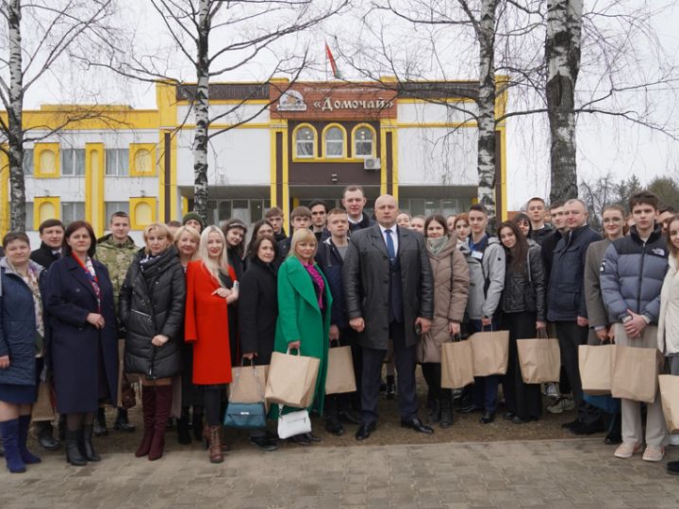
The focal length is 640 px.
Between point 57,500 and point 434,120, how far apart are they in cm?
2820

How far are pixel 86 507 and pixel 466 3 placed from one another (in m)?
8.44

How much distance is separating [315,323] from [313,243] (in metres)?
0.75

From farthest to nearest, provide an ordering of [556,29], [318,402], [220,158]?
1. [220,158]
2. [556,29]
3. [318,402]

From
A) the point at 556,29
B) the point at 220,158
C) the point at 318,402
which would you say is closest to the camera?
the point at 318,402

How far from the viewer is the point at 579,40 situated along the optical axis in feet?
26.0

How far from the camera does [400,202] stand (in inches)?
1421

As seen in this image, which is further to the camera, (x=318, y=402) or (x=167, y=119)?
(x=167, y=119)

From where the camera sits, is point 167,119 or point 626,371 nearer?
point 626,371

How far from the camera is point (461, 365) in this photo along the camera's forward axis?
20.6 feet

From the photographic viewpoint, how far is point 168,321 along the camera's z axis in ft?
18.3

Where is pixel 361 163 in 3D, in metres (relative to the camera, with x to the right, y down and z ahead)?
(1.17, -4.75, 33.14)

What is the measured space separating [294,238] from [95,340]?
198 cm

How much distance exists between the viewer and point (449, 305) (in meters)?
6.39

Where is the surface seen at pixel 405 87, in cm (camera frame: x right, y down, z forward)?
(108, -276, 1045)

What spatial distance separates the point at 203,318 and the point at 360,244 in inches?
64.6

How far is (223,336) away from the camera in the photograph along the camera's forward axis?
571cm

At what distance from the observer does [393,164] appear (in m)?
32.5

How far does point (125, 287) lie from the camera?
5.77 m

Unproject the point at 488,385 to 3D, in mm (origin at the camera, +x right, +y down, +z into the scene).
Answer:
(1566, 1378, 6598)

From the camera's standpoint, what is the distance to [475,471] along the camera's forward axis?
194 inches

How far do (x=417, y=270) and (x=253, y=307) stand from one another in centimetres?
164

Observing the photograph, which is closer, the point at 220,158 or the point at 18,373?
the point at 18,373
